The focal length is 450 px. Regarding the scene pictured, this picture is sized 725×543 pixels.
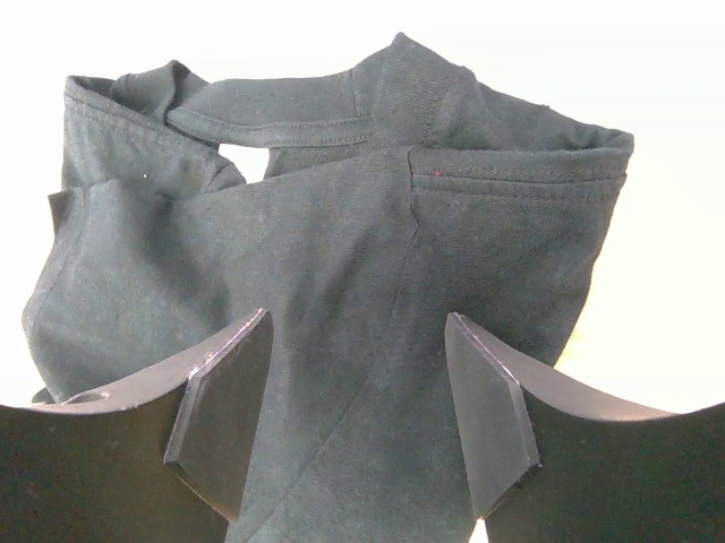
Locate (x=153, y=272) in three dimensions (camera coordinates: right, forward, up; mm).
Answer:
(-88, 184, 0)

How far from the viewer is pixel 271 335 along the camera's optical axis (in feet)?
0.497

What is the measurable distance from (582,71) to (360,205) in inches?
3.35

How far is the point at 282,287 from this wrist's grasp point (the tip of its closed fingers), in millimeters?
35

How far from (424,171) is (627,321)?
0.079 meters

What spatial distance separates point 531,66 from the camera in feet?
0.493

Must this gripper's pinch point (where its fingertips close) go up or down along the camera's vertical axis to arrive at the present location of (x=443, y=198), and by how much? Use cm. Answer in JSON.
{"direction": "up", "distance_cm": 4.1}

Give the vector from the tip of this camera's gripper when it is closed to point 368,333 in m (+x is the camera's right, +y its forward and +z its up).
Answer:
(0.004, 0.007, -0.004)

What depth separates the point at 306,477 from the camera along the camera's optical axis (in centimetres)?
16.1

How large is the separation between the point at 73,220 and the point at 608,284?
0.225m

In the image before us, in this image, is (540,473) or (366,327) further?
(366,327)

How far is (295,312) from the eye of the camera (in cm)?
16.4

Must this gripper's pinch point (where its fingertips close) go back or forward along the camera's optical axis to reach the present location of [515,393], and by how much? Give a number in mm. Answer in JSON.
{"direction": "back", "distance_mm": 66}

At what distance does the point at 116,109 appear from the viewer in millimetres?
194

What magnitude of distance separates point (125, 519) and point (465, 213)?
0.380 ft

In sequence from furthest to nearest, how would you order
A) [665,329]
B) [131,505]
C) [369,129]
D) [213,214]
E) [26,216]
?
[26,216] → [213,214] → [369,129] → [665,329] → [131,505]

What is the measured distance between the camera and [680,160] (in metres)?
0.132

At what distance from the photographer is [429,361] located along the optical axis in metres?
0.152

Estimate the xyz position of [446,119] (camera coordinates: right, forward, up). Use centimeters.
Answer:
(2.7, 14.6, 5.0)

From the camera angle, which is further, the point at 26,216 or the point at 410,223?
the point at 26,216

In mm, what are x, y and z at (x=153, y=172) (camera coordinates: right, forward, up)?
(-93, 195, 44)

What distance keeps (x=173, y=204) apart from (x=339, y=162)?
8.1 centimetres

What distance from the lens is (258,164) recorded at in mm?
180

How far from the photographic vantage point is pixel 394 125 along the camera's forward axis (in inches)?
6.09

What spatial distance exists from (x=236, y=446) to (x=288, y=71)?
154 millimetres

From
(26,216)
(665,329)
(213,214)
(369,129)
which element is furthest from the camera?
(26,216)

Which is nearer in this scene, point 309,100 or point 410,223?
point 410,223
